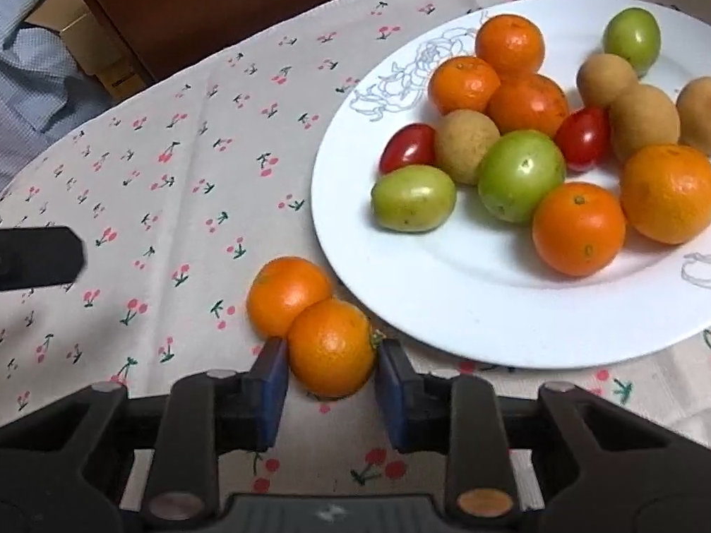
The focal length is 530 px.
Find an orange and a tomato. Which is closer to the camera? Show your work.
Orange: at (668, 183), depth: about 13.4 cm
Tomato: at (413, 145), depth: about 20.5 cm
Depths: 13.4 < 20.5
Closer: orange
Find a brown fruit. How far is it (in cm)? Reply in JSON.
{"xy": [707, 101], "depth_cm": 14.8}
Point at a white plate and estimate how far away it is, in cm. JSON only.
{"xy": [468, 289], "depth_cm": 16.8}
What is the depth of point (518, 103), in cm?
18.7
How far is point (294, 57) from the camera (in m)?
0.33
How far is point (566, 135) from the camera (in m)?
0.18
